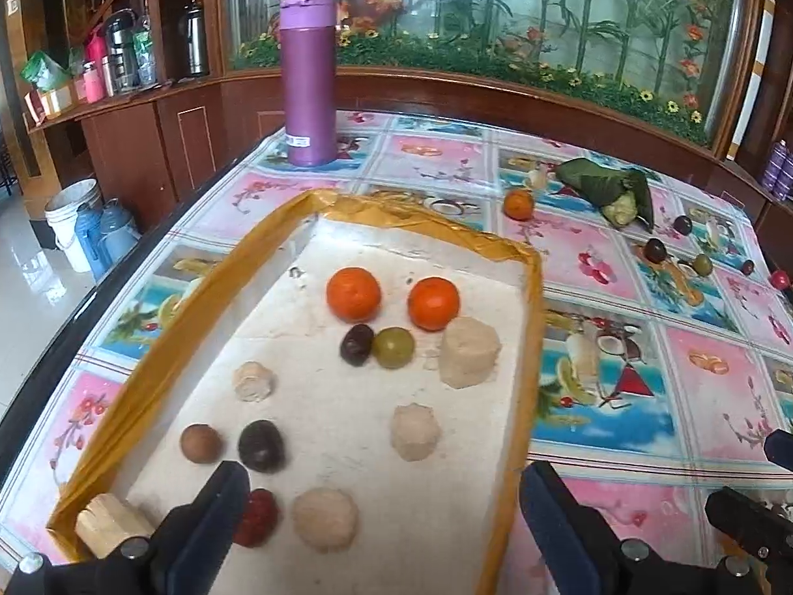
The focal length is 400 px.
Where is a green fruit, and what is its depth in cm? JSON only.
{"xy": [394, 345], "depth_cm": 23.1}
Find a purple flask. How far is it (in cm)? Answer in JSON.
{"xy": [311, 21], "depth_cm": 30.2}
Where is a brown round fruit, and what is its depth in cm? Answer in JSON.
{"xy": [199, 442], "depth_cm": 18.6}
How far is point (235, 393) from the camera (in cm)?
22.4
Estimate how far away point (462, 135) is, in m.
0.488
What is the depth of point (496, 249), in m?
0.279
